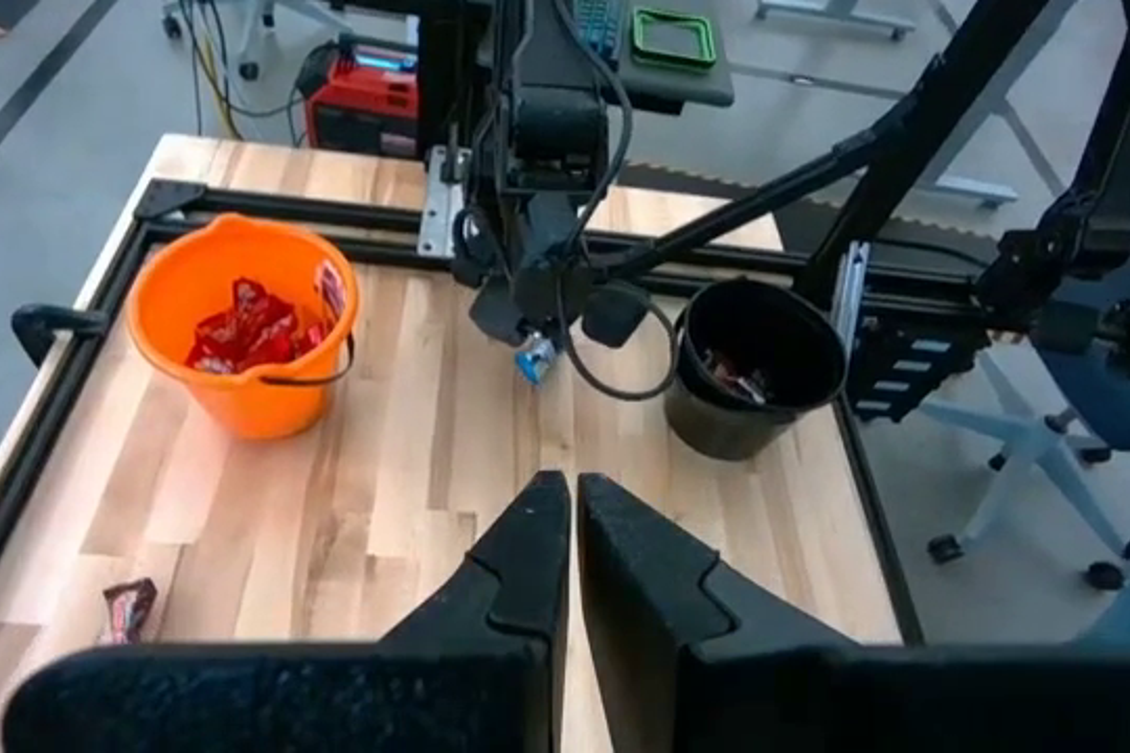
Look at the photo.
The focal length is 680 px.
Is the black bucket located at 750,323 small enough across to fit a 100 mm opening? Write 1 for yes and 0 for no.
0
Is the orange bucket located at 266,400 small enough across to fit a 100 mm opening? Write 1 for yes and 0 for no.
0
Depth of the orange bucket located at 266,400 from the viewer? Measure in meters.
0.515 m
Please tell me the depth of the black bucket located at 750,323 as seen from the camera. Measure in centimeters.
65.2 cm
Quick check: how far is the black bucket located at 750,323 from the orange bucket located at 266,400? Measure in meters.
0.444 m
